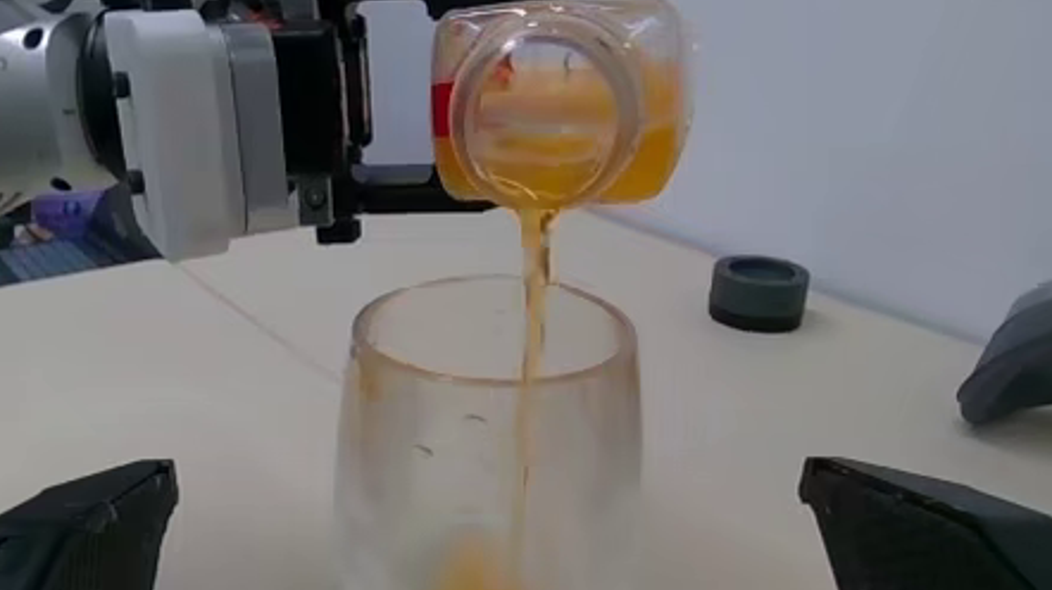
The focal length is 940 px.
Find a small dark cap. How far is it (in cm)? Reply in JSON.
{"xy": [755, 291], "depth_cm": 57.7}
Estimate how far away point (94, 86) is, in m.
0.23
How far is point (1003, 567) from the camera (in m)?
0.07
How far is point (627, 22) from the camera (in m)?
0.19
